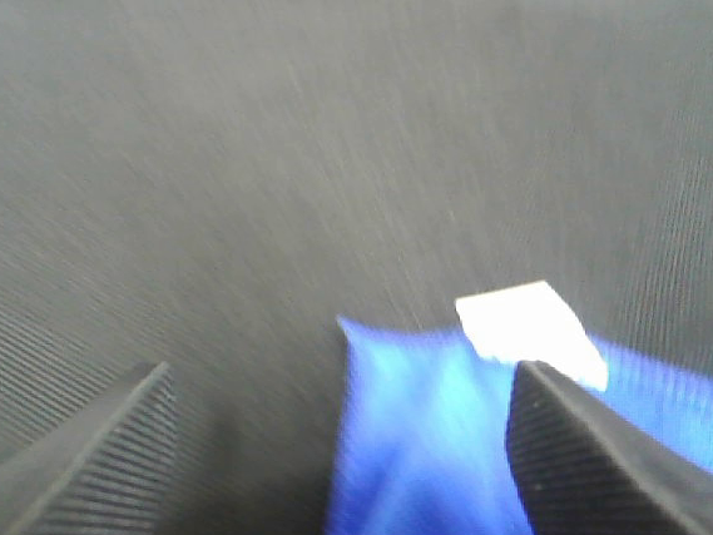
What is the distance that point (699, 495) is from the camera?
0.251ft

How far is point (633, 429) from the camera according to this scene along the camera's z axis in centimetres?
9.4

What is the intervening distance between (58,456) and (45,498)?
1.1 cm

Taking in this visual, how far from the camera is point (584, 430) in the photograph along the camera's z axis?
0.305 feet

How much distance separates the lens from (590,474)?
0.091m

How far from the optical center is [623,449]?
88 mm

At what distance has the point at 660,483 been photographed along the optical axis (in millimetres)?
79

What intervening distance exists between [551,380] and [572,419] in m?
0.013

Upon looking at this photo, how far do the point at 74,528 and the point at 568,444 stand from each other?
0.070 m

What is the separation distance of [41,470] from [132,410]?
0.019 metres

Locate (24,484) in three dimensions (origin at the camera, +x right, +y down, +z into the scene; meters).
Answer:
(-0.040, 0.026, 0.076)

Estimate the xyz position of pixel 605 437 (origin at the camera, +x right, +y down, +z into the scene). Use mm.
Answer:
(35, 24, 90)

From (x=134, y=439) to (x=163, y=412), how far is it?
14mm

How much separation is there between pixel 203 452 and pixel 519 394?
8.7cm

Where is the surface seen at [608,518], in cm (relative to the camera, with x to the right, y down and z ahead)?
(3.4, 3.3, 8.6)

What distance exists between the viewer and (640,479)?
80 millimetres

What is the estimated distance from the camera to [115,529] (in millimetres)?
92

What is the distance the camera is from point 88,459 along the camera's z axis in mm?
83
